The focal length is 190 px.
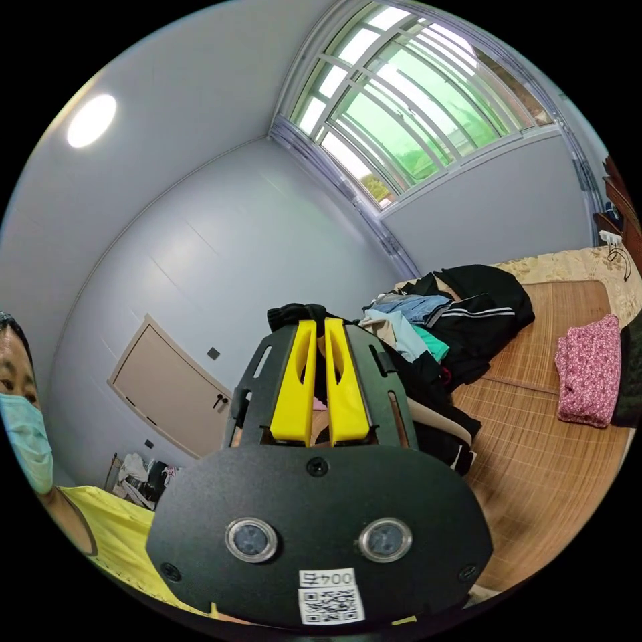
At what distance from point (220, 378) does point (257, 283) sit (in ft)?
4.50

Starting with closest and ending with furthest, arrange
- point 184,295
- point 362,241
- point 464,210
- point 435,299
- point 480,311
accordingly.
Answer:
point 480,311
point 435,299
point 464,210
point 184,295
point 362,241

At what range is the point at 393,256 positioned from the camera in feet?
9.51

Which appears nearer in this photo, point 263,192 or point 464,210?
point 464,210

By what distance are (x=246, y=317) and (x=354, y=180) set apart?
106.11 inches

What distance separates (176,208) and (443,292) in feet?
11.31

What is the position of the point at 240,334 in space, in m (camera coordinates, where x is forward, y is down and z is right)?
(2.317, 0.117, -1.086)

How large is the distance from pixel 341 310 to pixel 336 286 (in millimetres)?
372

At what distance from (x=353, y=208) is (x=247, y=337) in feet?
8.30

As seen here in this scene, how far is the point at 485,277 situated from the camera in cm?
109.8

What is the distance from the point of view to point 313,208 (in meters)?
2.56

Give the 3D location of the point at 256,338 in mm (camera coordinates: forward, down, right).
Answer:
(2378, 162, -880)

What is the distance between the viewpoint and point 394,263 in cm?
297.3

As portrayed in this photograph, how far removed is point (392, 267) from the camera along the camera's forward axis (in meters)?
3.12

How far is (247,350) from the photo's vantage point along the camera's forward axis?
7.745 feet

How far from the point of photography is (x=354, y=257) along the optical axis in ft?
9.36

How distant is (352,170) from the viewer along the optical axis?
2.37 m

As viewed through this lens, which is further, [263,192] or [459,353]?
[263,192]

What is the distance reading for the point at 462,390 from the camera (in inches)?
32.02

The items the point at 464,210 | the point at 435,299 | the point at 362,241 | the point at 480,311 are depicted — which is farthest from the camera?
the point at 362,241

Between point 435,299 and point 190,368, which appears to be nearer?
point 435,299

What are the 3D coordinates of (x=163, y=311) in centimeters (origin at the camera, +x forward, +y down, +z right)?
(190.3, -18.8, -208.0)

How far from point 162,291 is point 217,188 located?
165.3cm
